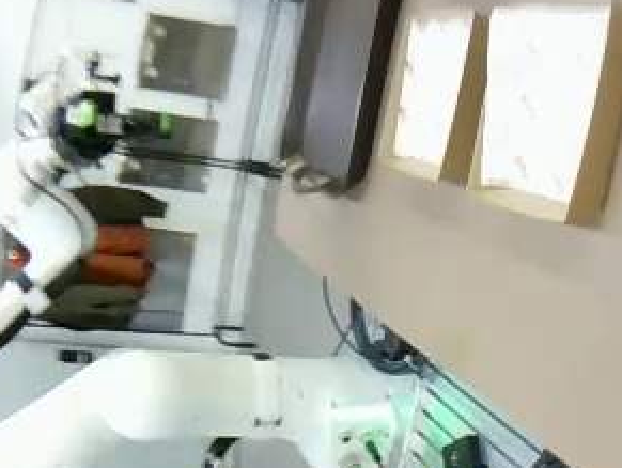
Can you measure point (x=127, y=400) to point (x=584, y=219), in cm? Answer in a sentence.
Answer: In the real scene, point (x=127, y=400) and point (x=584, y=219) are separated by 62 centimetres, point to point.
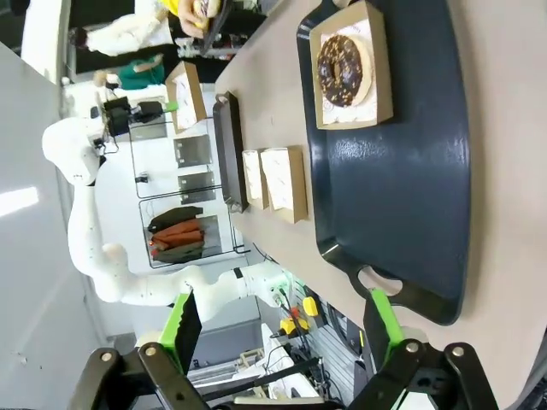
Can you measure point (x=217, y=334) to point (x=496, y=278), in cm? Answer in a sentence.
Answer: In the real scene, point (x=217, y=334) and point (x=496, y=278) are separated by 477 centimetres, point to point.
